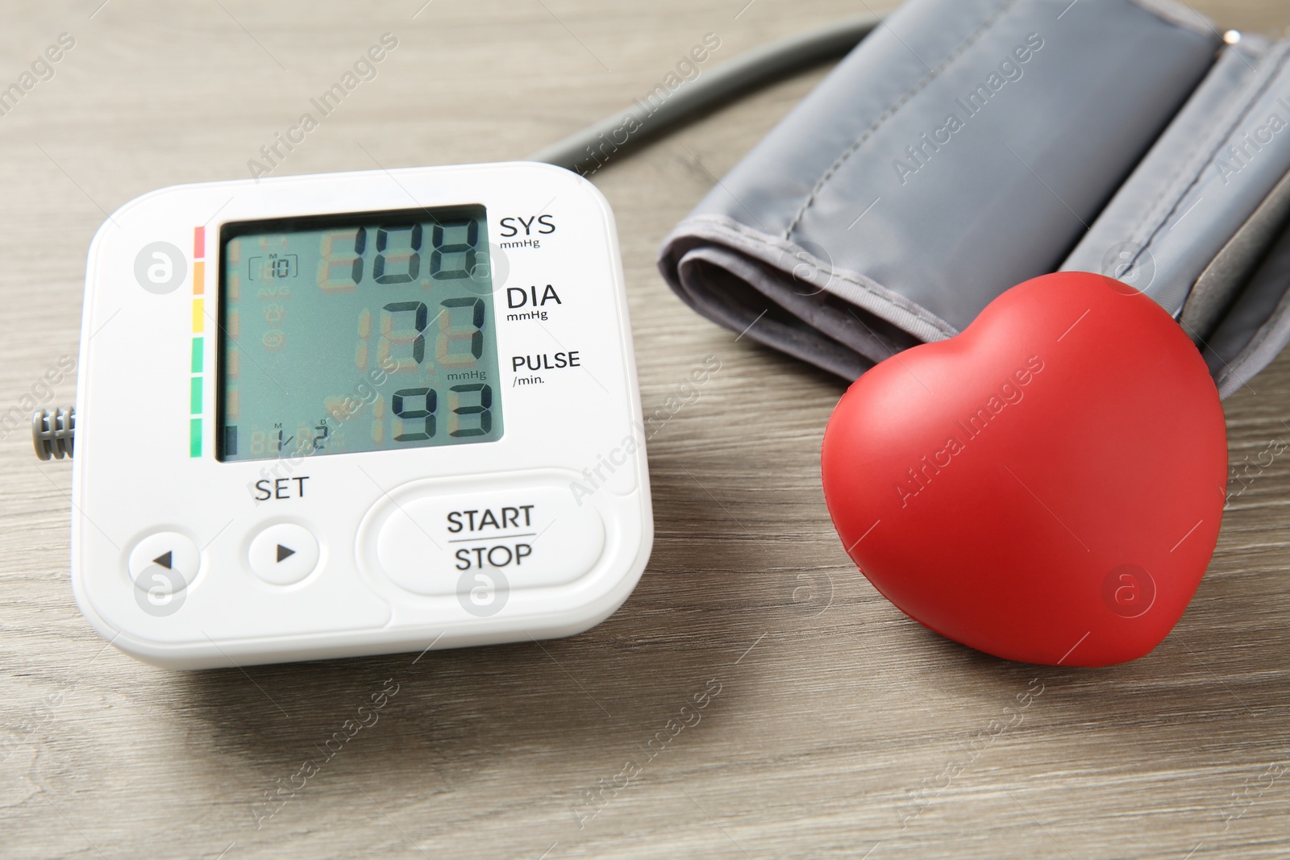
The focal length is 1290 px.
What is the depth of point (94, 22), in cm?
36.4
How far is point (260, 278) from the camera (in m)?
0.27
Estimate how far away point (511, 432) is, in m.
0.26
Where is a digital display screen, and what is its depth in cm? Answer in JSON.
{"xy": [356, 334], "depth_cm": 27.1}
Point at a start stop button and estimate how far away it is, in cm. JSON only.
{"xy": [488, 537], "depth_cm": 25.6}
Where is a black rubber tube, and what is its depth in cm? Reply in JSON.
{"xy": [706, 93], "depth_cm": 34.8}
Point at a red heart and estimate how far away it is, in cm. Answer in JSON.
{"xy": [1035, 473], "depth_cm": 24.7}
